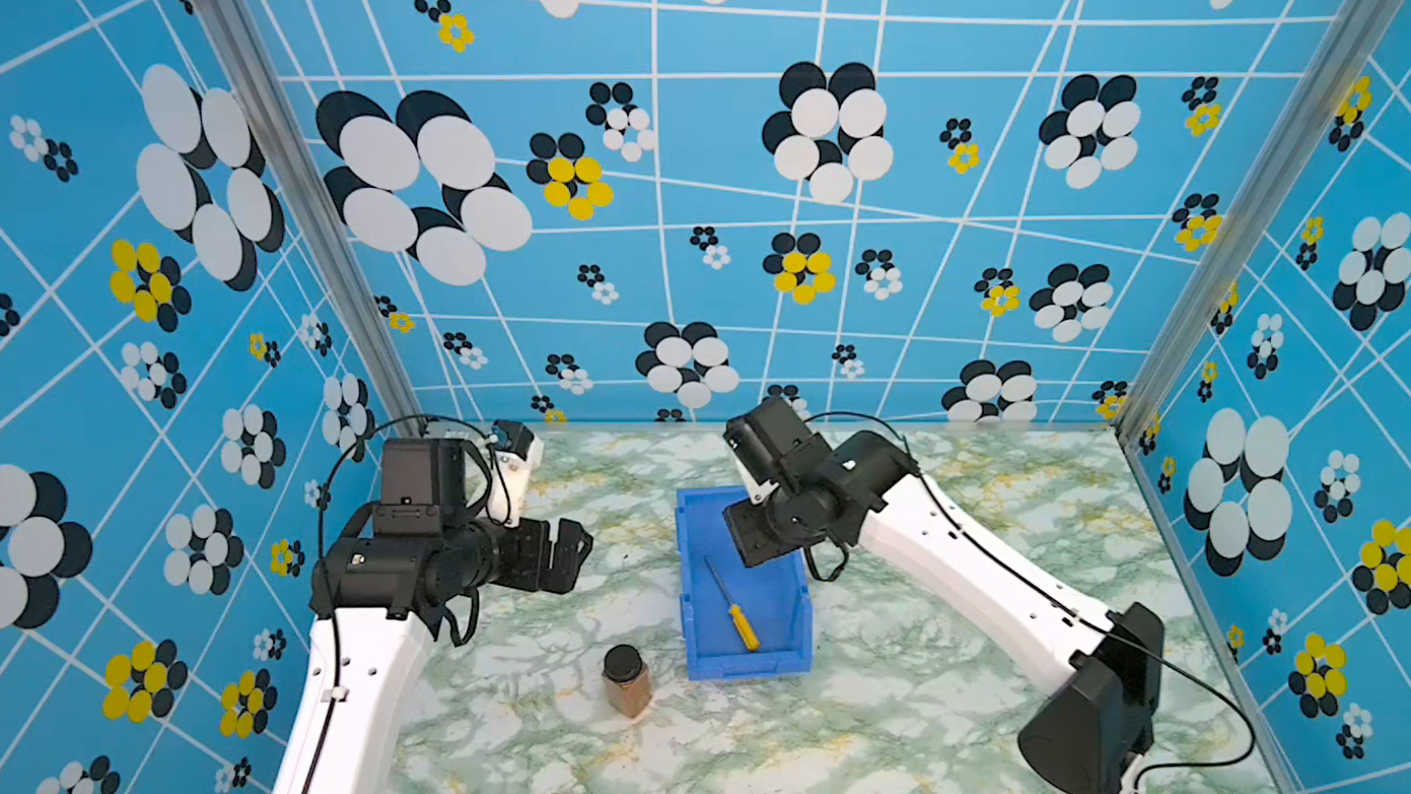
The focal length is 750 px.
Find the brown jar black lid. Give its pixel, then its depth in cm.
(627, 676), 85.0 cm
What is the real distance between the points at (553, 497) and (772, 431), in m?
0.584
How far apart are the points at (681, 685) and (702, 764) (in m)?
0.101
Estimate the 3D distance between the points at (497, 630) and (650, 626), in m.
0.205
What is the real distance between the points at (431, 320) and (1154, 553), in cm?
110.7
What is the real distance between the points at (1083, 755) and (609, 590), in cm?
66.5
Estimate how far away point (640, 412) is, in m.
1.251
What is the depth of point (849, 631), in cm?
98.9
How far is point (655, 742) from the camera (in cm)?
89.6
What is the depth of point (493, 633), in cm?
99.8
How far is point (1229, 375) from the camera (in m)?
1.017
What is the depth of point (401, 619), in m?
0.479
